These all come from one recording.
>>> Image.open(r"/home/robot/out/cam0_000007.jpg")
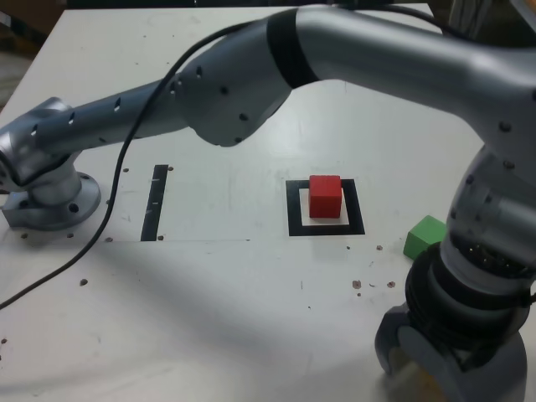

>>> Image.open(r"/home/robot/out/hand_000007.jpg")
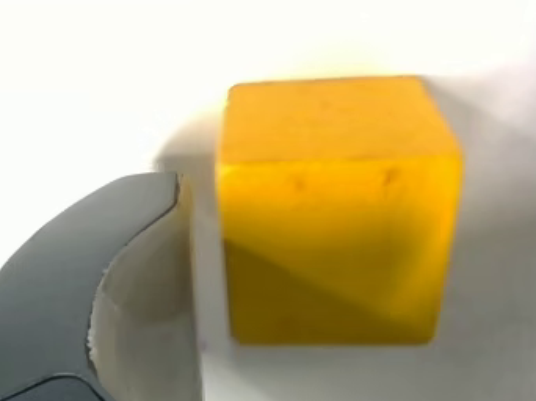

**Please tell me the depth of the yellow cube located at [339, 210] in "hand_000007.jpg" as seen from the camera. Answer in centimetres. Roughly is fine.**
Seen from the camera, the yellow cube located at [339, 210] in "hand_000007.jpg" lies at a depth of 10 cm.

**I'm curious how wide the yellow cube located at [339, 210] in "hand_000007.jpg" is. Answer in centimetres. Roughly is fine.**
The yellow cube located at [339, 210] in "hand_000007.jpg" has a width of 4 cm.

